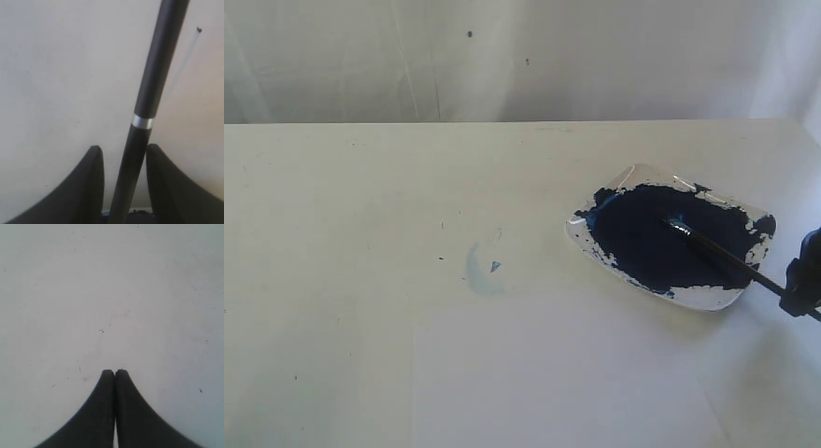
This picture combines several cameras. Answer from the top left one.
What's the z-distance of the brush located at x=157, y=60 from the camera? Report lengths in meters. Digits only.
0.119
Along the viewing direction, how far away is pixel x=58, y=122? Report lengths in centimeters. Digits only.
14.6
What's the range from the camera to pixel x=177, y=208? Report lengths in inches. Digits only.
2.6
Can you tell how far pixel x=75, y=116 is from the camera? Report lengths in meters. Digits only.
0.144
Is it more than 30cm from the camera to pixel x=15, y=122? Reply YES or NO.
NO
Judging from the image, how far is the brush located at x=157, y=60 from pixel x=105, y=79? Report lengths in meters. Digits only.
0.031
